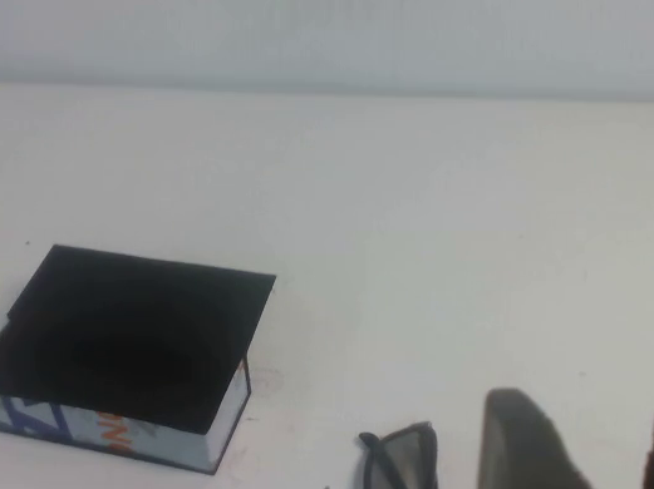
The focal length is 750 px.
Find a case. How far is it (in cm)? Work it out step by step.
Position in the image: (121, 336)
Edge pixels: (4, 326), (249, 376)
Span in the image = sqrt((249 - 4)^2 + (376 - 326)^2) = 250 px
True span ≈ 16.3 cm
Depth = focal length * true span / span in the image = 750 * 16.3 / 250 = 48.9 cm
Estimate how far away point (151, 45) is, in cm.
77.9
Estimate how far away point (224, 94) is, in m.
0.81
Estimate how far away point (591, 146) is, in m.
0.71
